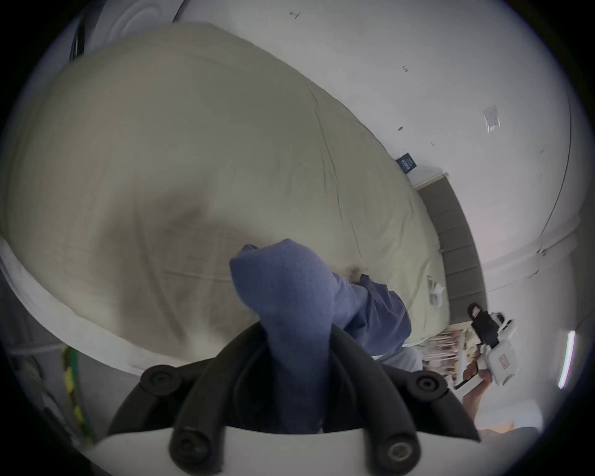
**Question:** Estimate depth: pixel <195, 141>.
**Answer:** Approximately 191 mm

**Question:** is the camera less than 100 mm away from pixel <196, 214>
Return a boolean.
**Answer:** False

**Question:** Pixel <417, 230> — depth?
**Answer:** Approximately 745 mm

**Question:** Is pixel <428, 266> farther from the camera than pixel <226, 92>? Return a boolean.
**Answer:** True

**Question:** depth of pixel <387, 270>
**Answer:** Approximately 398 mm

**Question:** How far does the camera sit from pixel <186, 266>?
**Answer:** Approximately 150 mm

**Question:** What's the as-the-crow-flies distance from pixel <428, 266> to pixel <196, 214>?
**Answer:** Approximately 945 mm

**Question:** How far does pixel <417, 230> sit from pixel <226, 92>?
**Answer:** Approximately 923 mm

